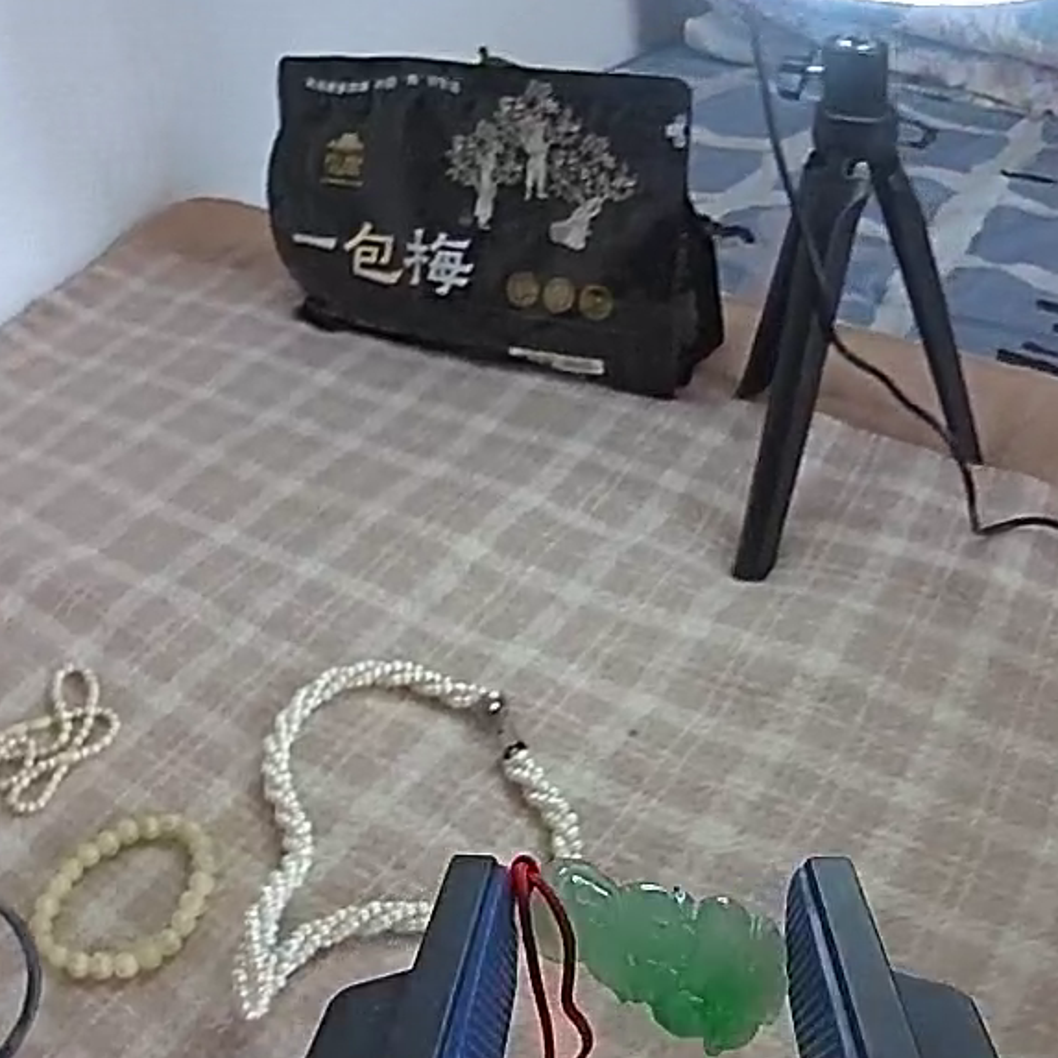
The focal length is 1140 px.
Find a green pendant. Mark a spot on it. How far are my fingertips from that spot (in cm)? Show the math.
Where the fingertips would meet: at (659, 911), depth ≈ 12.9 cm
Green pendant: at (698, 966), depth ≈ 11.7 cm
Forward = object depth - fingertip depth = 11.7 - 12.9 = -1.2 cm
Right of the fingertips ≈ 0.4 cm
Down from the fingertips ≈ 0.3 cm
Distance = √(forward² + right² + down²) = √((-1.2)² + 0.4² + 0.3²) = 1.3 cm
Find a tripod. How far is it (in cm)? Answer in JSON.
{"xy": [853, 150], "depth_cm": 38.8}
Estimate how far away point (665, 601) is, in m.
0.413
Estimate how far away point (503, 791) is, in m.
0.343
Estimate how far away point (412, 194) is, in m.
0.524
